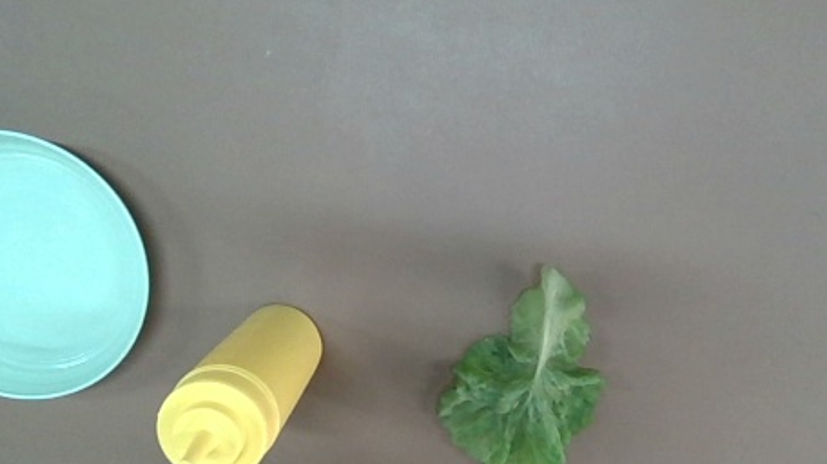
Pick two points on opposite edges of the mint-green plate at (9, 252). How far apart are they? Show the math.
Actual size ~ 19.8 cm
Opposite edges: (11, 133), (11, 396)
Size in pixels = 396 - 133 = 263 px
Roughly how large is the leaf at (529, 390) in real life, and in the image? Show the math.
Actual size ~ 14.1 cm
Opposite edges: (475, 459), (585, 322)
Size in pixels = sqrt((585 - 475)**2 + (459 - 322)**2) = 176 px
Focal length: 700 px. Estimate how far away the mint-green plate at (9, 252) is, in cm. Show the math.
Distance from the camera = focal length * actual size / size in pixels = 700 * 19.8 / 263 = 52.7 cm
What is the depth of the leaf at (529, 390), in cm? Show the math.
Distance from the camera = focal length * actual size / size in pixels = 700 * 14.1 / 176 = 56.1 cm
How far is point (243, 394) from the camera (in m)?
0.38
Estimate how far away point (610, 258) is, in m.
0.53
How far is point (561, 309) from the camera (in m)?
0.52
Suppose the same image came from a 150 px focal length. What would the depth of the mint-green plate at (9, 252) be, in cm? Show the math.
Distance from the camera = focal length * actual size / size in pixels = 150 * 19.8 / 263 = 11.3 cm
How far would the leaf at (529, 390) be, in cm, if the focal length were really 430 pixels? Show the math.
Distance from the camera = focal length * actual size / size in pixels = 430 * 14.1 / 176 = 34.4 cm
